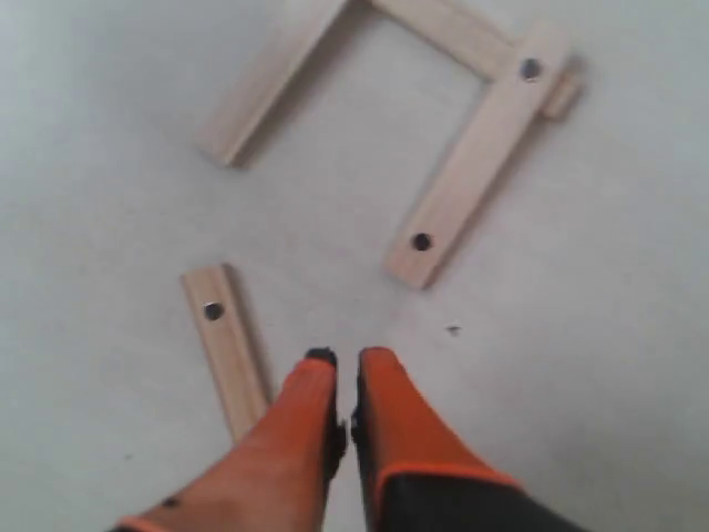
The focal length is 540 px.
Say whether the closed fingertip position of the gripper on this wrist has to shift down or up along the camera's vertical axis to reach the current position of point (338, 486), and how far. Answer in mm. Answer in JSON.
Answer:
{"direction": "down", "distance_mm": 69}

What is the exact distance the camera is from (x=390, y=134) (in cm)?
21.0

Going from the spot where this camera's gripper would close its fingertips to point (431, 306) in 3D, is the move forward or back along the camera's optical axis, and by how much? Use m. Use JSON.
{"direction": "forward", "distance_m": 0.098}

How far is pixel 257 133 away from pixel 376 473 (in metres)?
0.153

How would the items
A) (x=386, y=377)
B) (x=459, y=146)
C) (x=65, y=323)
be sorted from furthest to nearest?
(x=65, y=323) → (x=459, y=146) → (x=386, y=377)

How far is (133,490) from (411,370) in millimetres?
127

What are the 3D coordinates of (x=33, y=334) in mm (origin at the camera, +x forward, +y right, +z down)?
(226, -131, 38)

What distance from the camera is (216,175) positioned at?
8.50 inches

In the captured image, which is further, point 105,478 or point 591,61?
point 105,478

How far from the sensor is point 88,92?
21.5 centimetres

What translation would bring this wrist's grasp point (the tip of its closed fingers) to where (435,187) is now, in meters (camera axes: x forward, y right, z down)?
(0.084, 0.031, -0.052)

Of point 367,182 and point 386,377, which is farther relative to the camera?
point 367,182

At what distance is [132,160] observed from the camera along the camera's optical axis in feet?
0.712

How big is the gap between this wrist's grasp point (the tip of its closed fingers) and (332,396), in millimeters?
26

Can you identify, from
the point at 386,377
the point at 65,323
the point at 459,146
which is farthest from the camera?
the point at 65,323

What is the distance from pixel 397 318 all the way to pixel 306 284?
39mm

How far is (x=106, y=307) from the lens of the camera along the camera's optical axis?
0.733ft

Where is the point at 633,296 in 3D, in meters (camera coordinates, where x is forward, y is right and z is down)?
(0.214, 0.109, 0.021)

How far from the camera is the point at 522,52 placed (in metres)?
0.197

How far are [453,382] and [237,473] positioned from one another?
16.3 centimetres

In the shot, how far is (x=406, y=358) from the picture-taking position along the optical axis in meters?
0.221

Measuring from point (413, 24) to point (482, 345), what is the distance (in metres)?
0.126

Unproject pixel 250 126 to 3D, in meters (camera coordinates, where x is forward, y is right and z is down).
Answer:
(0.210, -0.039, -0.044)

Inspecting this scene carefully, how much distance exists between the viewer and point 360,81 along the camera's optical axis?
0.686ft

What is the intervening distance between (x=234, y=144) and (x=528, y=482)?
18.0 centimetres

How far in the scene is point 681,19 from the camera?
203 millimetres
